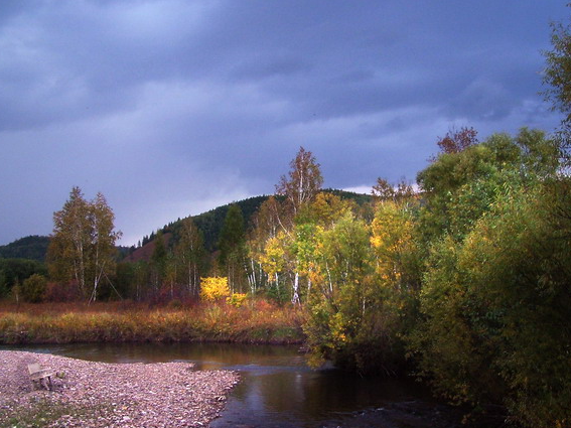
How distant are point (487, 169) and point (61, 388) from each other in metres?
23.3

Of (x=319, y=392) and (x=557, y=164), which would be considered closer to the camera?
(x=557, y=164)

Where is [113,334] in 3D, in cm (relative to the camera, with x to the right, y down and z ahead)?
(-1688, 1197, 5240)

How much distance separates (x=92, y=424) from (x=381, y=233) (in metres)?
17.3

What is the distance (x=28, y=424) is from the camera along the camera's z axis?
1761 centimetres

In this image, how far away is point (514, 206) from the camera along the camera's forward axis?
14722 mm

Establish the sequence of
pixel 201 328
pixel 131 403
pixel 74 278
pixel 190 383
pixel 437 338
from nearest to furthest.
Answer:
pixel 437 338 < pixel 131 403 < pixel 190 383 < pixel 201 328 < pixel 74 278

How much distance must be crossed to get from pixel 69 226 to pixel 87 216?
2.73 metres

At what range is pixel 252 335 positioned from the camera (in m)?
48.2

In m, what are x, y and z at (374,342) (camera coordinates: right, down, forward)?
(4.98, 7.24, 28.64)

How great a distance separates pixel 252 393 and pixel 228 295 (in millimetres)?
32772

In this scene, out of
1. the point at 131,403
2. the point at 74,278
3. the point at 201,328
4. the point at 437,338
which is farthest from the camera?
the point at 74,278

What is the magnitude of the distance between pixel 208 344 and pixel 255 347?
18.2 feet

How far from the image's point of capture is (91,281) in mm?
79401

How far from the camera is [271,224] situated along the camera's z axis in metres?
71.0

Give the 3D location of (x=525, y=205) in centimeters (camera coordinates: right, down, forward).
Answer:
(670, -23, 1410)

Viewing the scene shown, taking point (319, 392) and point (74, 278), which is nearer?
point (319, 392)

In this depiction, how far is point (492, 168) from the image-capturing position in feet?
83.7

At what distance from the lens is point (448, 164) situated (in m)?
32.4

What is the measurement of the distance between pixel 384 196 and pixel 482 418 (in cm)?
3732

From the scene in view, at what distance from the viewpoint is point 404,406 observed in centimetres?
2221

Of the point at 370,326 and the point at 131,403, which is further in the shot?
the point at 370,326

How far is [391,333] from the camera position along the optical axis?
1109 inches
